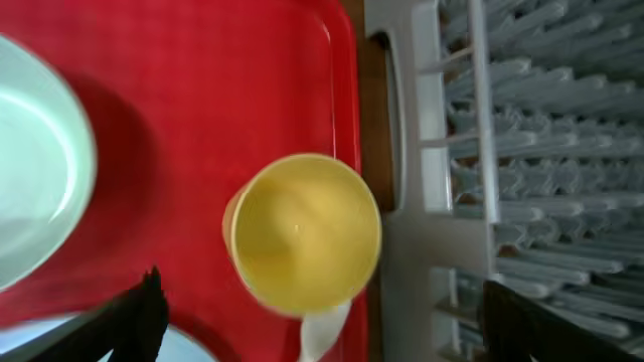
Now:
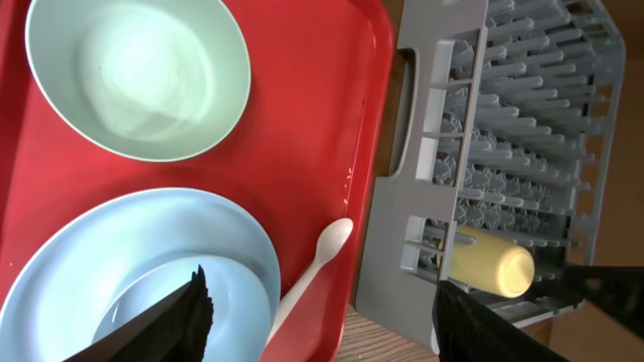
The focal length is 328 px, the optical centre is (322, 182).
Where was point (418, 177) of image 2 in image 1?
[429, 208]
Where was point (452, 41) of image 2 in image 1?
[433, 4]
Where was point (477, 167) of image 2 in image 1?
[529, 161]
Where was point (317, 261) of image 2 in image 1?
[306, 358]
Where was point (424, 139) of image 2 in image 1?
[425, 151]
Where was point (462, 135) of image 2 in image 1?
[477, 134]
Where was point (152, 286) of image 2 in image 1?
out of view
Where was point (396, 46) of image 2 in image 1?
[364, 33]
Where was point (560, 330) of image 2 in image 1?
out of view
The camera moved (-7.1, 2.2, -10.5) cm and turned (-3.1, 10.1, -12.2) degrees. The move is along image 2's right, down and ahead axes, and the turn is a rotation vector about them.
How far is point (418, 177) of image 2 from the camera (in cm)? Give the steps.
Match in image 1: (429, 208)
Lens distortion: small
With the camera's turn undone = (429, 208) rotated by (3.1, -10.1, 12.2) degrees = (362, 205)
Disparity in x = 362 - 418 = -56 px
Pixels from centre = 362 - 322 = 40 px
Depth = (focal length · move right - pixels from centre · move ahead) / disparity = (328 · (-7.1) - 40 · (-10.5)) / (-56) = (-2328.8 - (-420)) / (-56) = -1908.8 / (-56) = 34.1 cm
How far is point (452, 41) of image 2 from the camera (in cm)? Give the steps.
Match in image 1: (433, 4)
Lens distortion: small
With the camera's turn undone = (433, 4) rotated by (3.1, -10.1, 12.2) degrees = (410, 12)
Disparity in x = 410 - 452 = -42 px
Pixels from centre = 410 - 322 = 88 px
Depth = (focal length · move right - pixels from centre · move ahead) / disparity = (328 · (-7.1) - 88 · (-10.5)) / (-42) = (-2328.8 - (-924)) / (-42) = -1404.8 / (-42) = 33.4 cm
